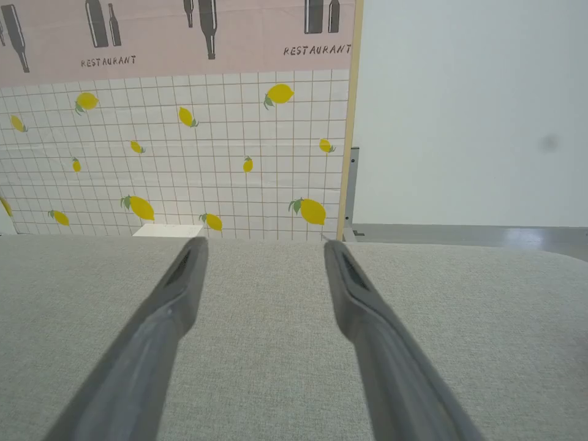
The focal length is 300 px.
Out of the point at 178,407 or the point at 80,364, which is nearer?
the point at 178,407

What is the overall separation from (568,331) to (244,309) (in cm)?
32.2

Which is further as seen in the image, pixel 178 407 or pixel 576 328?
pixel 576 328

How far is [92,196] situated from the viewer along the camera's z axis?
0.99 metres

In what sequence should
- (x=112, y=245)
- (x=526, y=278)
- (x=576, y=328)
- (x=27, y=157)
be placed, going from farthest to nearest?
(x=27, y=157) > (x=112, y=245) > (x=526, y=278) > (x=576, y=328)

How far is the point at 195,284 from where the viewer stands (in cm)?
9.0

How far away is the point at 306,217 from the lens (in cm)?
99.0

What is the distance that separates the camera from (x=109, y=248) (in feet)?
1.47

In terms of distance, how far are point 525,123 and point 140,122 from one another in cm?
120.0

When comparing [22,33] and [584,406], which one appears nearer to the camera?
[584,406]

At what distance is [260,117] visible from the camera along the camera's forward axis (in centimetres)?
86.6

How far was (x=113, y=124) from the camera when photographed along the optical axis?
876 mm

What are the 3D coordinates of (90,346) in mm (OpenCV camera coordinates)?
(-195, 122, 267)

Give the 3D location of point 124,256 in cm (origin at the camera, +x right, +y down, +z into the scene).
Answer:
(-25.0, 5.4, 42.0)

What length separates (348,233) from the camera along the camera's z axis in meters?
1.11

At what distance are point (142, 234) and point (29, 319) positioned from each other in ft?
2.33

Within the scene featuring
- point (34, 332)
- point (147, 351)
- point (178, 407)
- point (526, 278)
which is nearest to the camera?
point (147, 351)

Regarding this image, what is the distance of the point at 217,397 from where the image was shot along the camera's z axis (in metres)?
0.23

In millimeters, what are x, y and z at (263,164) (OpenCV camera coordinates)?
(-93, -171, 922)

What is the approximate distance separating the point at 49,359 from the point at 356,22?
35.32 inches

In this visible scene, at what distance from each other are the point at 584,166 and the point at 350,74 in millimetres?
866

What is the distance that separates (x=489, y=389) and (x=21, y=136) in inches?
51.68

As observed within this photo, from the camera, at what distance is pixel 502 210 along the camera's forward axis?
1144 millimetres
